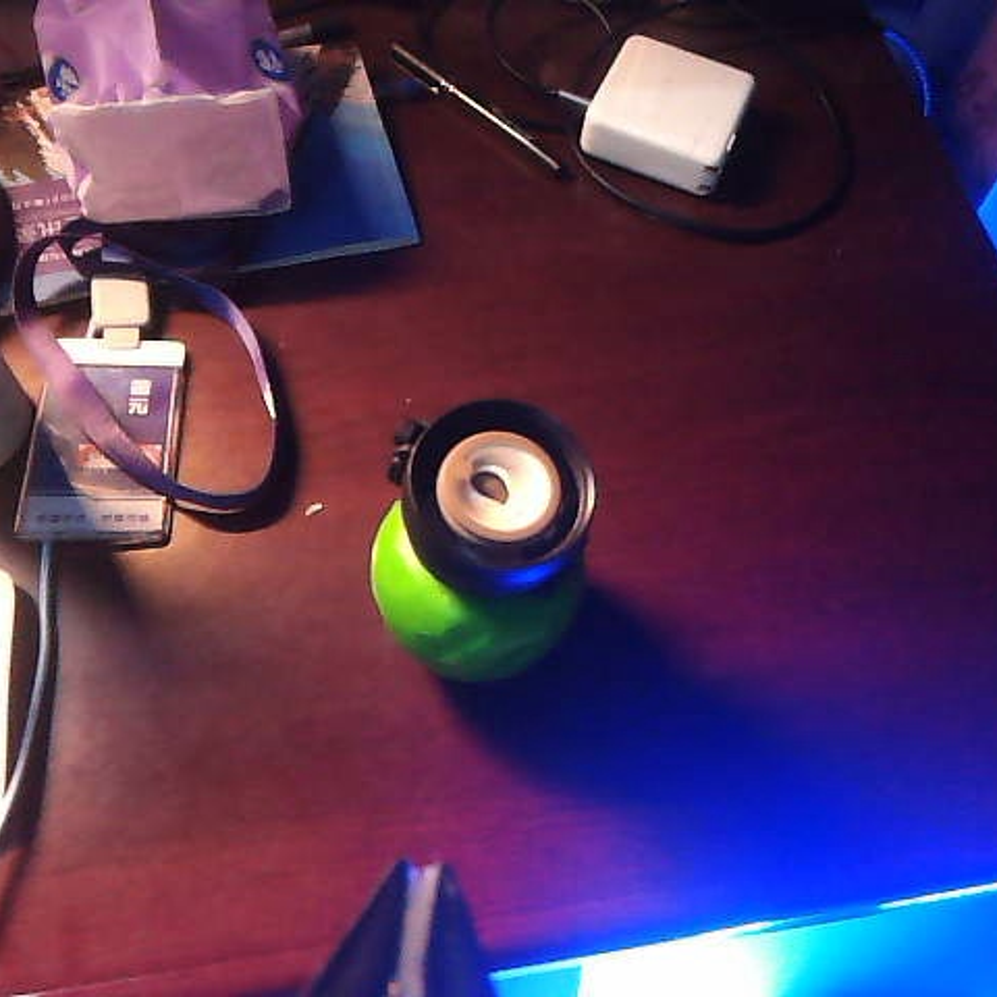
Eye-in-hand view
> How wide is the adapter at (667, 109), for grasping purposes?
7.9 centimetres
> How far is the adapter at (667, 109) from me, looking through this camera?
52.1 centimetres
